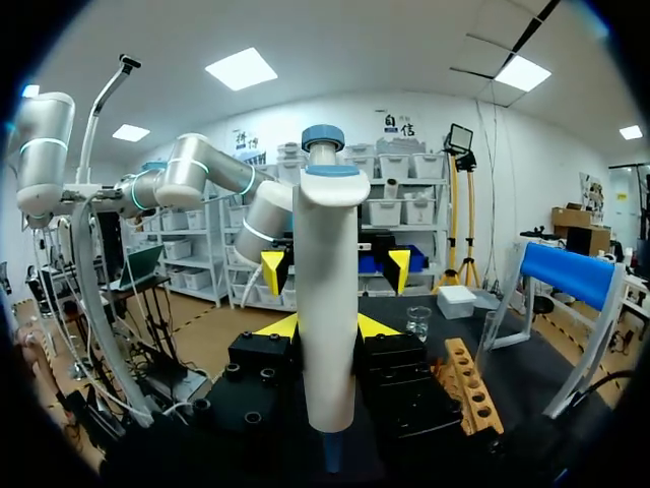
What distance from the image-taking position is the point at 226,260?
2.249 meters

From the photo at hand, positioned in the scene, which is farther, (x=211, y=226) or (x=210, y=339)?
(x=211, y=226)

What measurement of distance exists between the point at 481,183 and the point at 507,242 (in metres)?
0.845

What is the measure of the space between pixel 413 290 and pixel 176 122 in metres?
4.059

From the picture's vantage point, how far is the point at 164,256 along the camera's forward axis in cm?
262.8

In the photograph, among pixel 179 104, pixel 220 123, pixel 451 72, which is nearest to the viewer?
pixel 451 72

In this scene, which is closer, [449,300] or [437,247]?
[449,300]

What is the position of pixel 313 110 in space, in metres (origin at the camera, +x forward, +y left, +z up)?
(2.380, 0.207, 1.624)

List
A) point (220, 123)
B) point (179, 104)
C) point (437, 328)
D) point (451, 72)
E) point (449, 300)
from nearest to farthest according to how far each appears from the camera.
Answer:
point (437, 328) < point (449, 300) < point (451, 72) < point (179, 104) < point (220, 123)

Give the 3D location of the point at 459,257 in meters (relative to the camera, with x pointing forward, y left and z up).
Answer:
(2.190, -1.532, -0.231)

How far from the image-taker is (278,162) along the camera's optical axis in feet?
6.678

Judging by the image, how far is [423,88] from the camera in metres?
1.998

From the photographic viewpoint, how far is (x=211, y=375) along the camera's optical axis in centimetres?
114.9

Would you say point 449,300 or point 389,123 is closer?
point 449,300

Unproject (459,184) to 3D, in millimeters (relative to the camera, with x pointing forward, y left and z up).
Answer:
(2102, -1506, 620)

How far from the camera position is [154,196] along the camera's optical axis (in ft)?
1.387

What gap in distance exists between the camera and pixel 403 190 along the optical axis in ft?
6.851

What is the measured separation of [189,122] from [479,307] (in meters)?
3.933

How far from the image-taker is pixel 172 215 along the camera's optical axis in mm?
2369

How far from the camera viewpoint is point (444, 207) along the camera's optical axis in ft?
6.674

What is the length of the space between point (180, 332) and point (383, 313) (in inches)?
82.28

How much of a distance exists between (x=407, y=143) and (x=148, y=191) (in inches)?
97.07

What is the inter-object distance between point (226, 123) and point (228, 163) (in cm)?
288.2
